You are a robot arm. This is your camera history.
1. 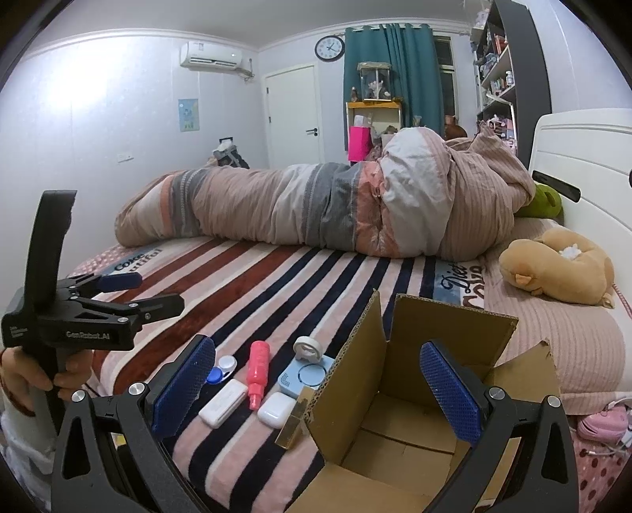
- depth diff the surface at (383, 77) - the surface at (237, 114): -2.1 feet
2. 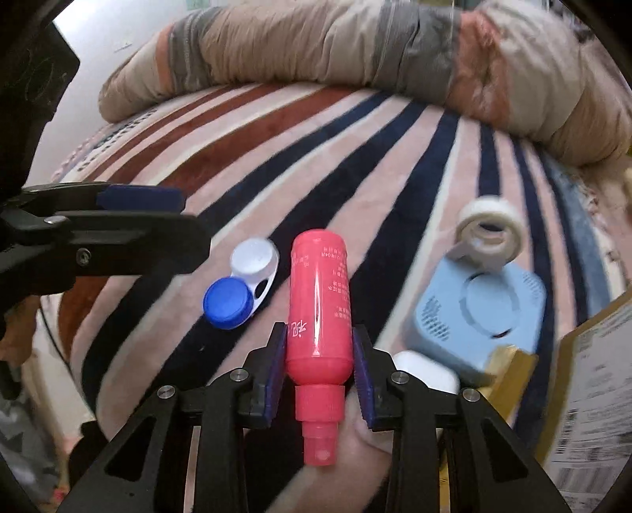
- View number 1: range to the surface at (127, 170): 5.4 feet
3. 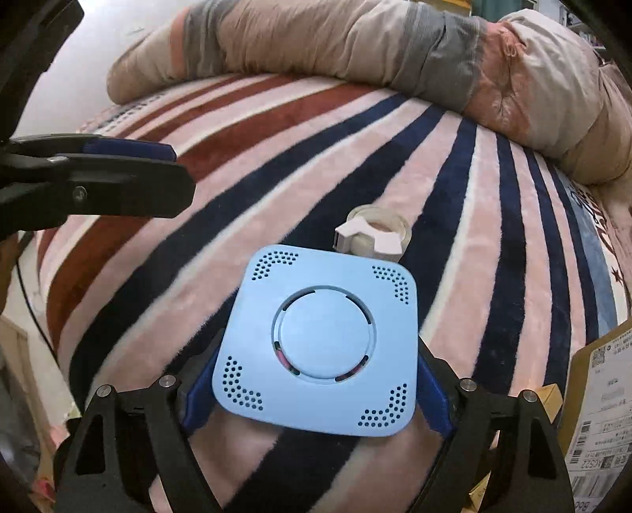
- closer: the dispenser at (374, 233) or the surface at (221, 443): the surface at (221, 443)
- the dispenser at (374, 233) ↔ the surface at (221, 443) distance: 0.4 feet
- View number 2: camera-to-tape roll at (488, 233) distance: 0.3 feet
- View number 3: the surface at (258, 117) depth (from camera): 0.9 feet
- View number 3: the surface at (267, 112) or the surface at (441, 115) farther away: the surface at (441, 115)
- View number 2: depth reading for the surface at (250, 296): 0.4 feet
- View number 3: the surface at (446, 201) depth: 0.6 feet
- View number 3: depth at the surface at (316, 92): 1.1 feet
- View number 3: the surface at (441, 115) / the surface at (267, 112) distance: 1.0 feet
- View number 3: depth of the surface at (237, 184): 0.6 feet
